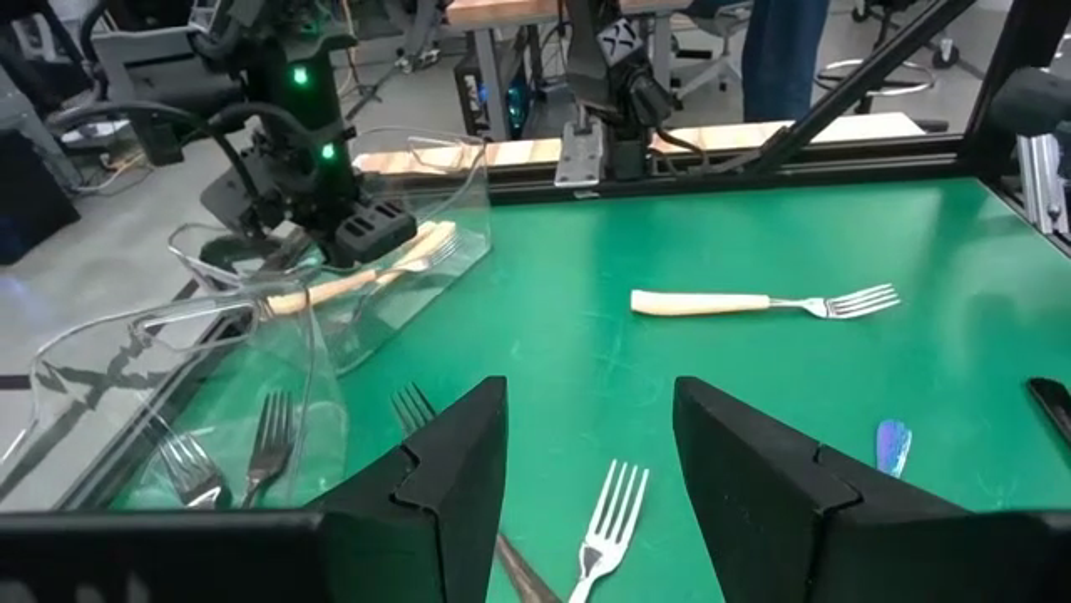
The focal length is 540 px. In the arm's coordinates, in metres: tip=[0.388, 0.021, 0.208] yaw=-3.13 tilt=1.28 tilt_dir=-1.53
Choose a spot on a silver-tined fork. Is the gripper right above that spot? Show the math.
Silver-tined fork: pixel (611, 520)
Where the gripper would land: below the picture
Offset right in the picture ≈ 0.006 m
Offset up in the picture ≈ 0.099 m
Picture right, in the arm's axes = (cos(yaw), sin(yaw)) = (cos(-3.13), sin(-3.13)) = (-1.000, -0.012)
Picture up, in the arm's axes = (-sin(yaw), cos(yaw)) = (0.012, -1.000)
Move = offset right × picture right + offset up × picture up = 0.006 × (-1.000, -0.012) + 0.099 × (0.012, -1.000) = (-0.005, -0.099) m
Target = tip + move = (0.388, 0.021) + (-0.005, -0.099) = (0.383, -0.078) m
Length of the move = √((-0.005)² + (-0.099)²) = 0.099 m
Lined up (within 0.02 m)? 0.099 ≥ 0.02, so no
